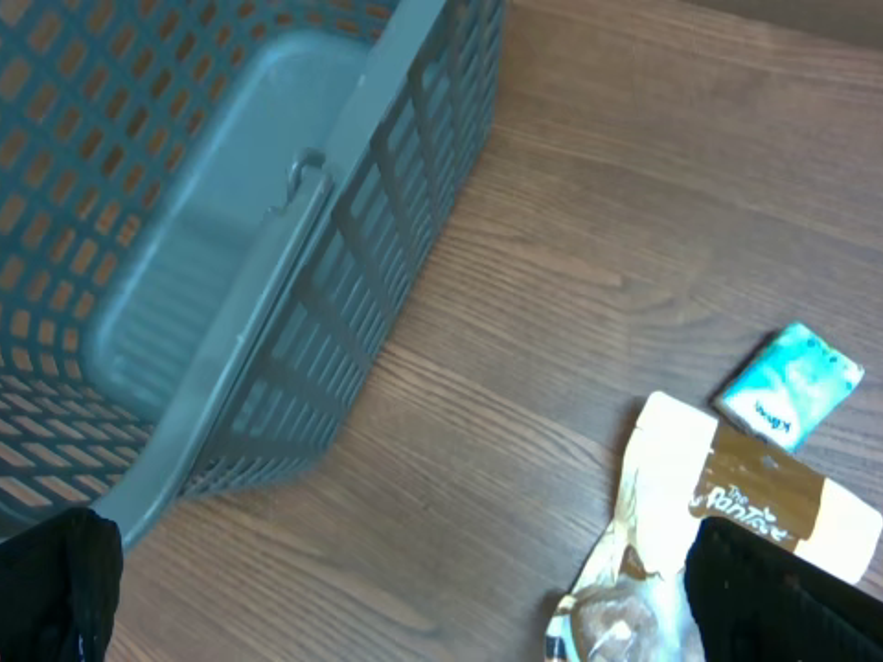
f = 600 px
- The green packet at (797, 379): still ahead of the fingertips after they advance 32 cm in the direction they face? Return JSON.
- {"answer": false}
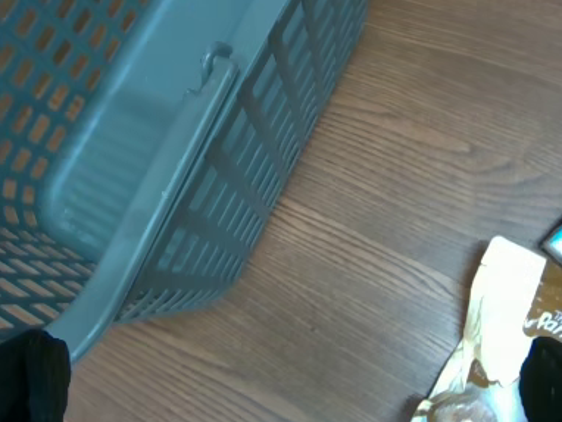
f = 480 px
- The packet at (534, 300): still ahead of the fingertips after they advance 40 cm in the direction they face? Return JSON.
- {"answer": false}
